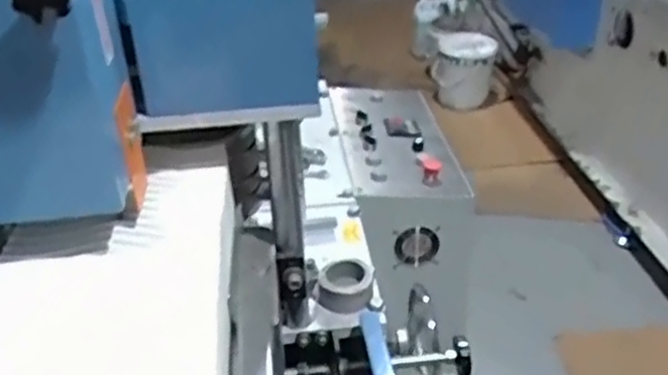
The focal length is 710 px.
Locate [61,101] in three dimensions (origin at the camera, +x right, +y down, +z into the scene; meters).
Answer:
(-0.236, -0.075, 0.611)

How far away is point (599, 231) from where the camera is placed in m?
2.23

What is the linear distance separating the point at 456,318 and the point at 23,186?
4.520ft

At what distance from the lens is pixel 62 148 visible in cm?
63.5

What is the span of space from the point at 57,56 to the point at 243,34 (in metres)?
0.27

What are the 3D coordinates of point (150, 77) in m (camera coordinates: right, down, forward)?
(-0.238, -0.143, 0.917)

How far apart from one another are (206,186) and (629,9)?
1.61m

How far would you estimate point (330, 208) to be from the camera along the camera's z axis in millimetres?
1200

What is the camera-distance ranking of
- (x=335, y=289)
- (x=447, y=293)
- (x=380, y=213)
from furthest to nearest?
(x=447, y=293), (x=380, y=213), (x=335, y=289)

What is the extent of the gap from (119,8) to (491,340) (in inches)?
57.19

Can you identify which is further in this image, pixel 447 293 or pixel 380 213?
pixel 447 293

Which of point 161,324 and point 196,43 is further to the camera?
point 196,43

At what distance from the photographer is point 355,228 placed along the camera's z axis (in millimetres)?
1150

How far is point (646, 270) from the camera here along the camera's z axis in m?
2.21

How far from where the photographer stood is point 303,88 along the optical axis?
31.83 inches

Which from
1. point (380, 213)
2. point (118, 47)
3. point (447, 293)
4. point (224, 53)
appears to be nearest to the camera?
point (118, 47)

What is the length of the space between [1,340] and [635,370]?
4.825 feet

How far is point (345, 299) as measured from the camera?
3.228 feet

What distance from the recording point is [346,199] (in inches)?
49.14

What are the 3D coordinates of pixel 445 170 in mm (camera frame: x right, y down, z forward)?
(209, -31, 1327)

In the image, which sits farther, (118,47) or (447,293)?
(447,293)

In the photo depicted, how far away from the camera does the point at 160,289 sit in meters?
0.67

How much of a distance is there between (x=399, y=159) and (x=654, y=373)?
83.0 centimetres
